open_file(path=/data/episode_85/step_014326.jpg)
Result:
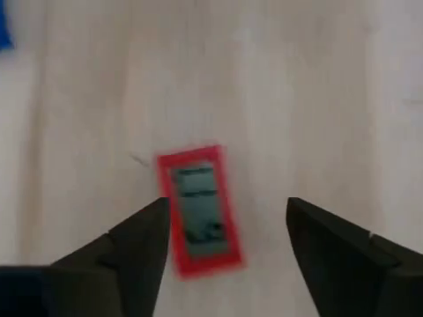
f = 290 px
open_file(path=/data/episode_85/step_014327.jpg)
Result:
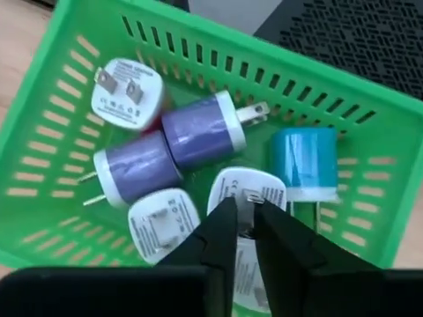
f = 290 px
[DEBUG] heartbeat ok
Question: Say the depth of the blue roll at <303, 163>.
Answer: 136 millimetres

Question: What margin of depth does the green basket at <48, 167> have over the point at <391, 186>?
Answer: 20 millimetres

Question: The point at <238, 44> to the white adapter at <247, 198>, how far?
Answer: 62 millimetres

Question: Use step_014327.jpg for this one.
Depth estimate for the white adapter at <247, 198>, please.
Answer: 116 millimetres

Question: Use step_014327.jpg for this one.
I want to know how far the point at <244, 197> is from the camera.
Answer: 116 millimetres

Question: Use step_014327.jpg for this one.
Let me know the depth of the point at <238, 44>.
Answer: 114 millimetres

